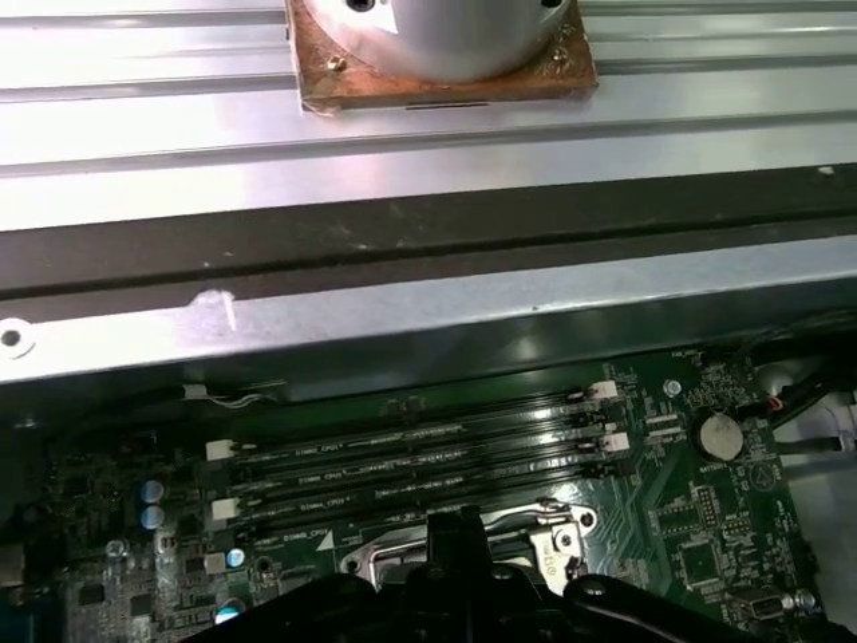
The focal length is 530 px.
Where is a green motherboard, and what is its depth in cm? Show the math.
Position in the image: (194, 521)
Edges: (48, 497), (789, 495)
Size in the image = √((789 − 48)² + (497 − 495)²) = 741 px
Physical size ≈ 29.7 cm
Distance = focal length × physical size ÷ size in the image = 530 × 29.7 ÷ 741 = 21.2 cm
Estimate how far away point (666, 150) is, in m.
0.28
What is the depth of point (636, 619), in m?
0.10
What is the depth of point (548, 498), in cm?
21.2
